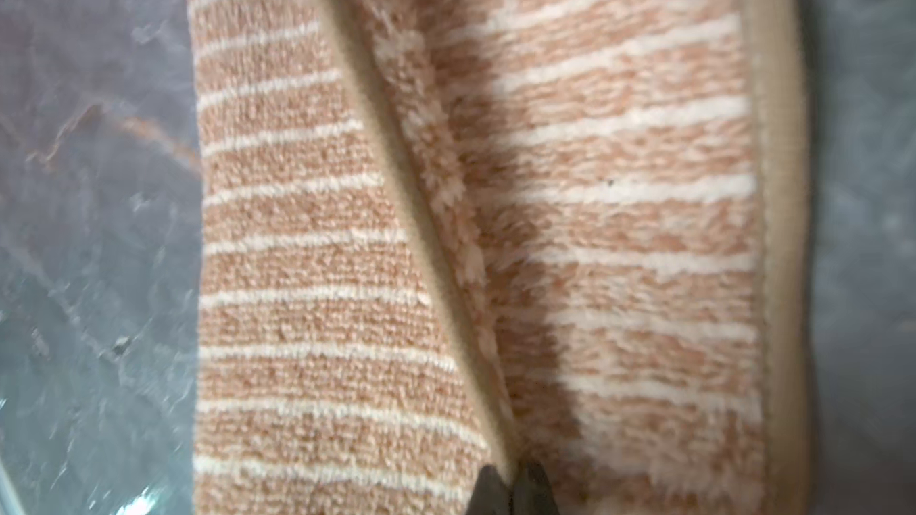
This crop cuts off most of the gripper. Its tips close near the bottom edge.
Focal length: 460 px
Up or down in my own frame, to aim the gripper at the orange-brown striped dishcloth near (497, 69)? It's up.
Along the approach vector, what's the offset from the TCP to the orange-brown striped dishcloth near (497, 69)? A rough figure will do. It's 0.04 m.
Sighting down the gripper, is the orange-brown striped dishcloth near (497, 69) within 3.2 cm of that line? Nope
